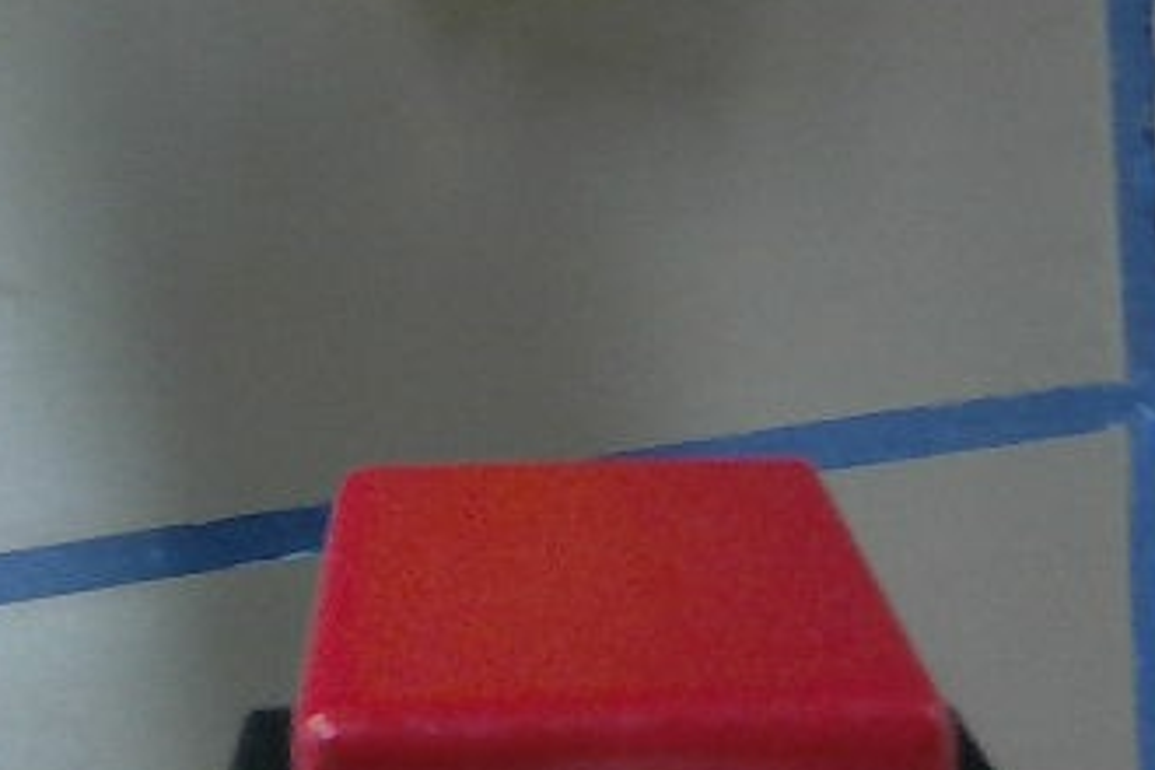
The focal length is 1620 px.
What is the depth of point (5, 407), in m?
0.29
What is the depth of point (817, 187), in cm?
29.3
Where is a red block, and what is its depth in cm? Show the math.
Location: (624, 733)
Endpoints: (295, 754), (953, 754)
Apparent size = 953 - 295 = 658 px
Physical size ~ 4.8 cm
Distance from the camera = focal length * physical size / apparent size = 1620 * 4.8 / 658 = 11.8 cm
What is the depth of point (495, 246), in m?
0.29
